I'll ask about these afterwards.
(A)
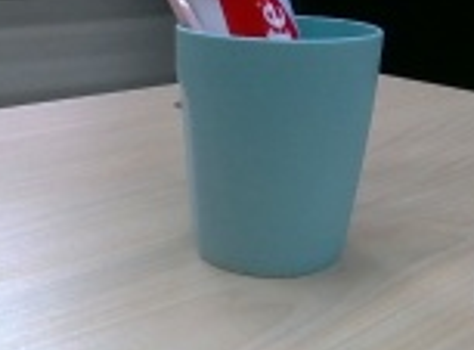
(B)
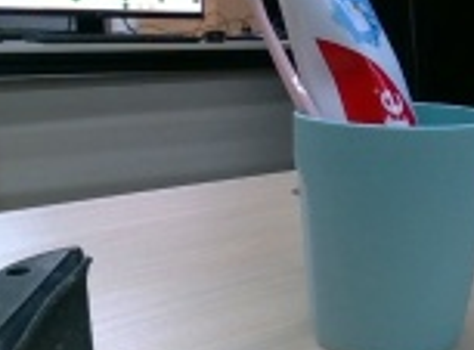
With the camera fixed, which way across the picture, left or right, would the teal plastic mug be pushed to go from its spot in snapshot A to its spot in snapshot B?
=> right
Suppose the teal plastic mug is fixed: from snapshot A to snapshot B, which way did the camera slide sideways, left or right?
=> left
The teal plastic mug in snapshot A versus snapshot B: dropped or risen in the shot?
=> risen
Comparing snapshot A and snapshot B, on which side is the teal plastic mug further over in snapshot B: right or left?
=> right
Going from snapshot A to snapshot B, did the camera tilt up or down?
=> up
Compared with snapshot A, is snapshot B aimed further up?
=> yes
